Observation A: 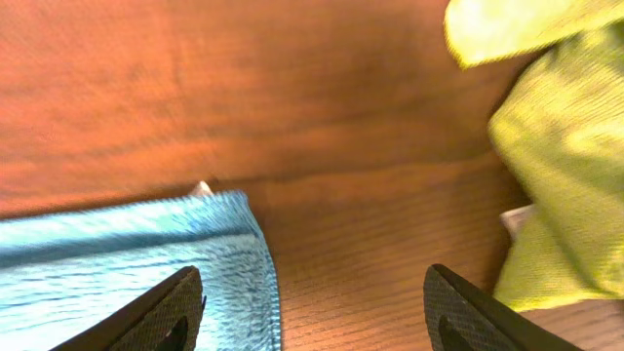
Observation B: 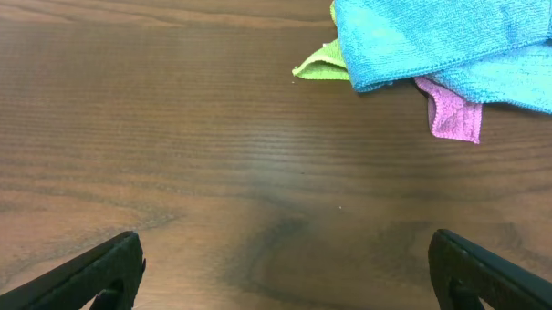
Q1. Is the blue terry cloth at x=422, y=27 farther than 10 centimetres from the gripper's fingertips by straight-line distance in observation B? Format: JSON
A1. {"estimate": true}

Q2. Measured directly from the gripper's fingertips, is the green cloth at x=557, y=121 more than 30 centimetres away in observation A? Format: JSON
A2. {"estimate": false}

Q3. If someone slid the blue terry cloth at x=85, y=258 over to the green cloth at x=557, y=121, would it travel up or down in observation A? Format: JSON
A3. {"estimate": "up"}

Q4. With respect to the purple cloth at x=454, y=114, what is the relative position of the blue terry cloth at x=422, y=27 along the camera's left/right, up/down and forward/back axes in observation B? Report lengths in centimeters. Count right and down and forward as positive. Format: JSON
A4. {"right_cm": -2.9, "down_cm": -6.1, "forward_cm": -1.1}

